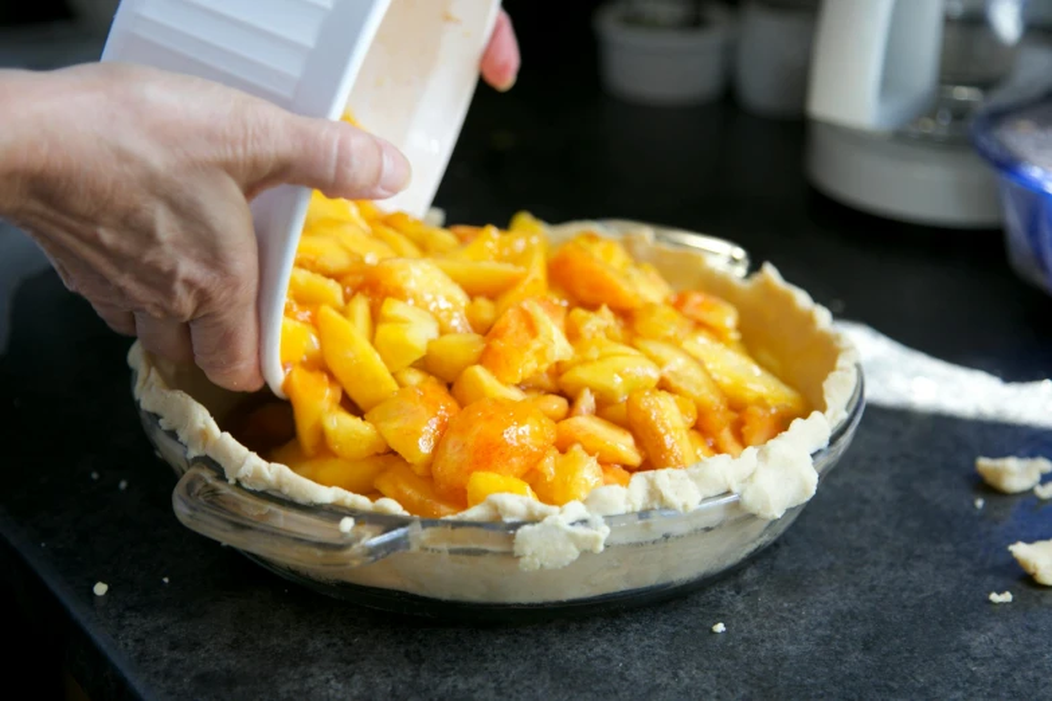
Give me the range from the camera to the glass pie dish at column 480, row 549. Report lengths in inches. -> Roughly 21.6 inches
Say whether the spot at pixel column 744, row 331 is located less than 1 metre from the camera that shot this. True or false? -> True
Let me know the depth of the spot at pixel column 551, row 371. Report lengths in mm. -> Roughly 637 millimetres
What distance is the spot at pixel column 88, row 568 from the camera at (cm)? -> Roughly 62.7 centimetres
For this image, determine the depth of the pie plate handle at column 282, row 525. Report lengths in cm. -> Roughly 55.5 centimetres
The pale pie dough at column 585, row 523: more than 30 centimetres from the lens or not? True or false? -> True
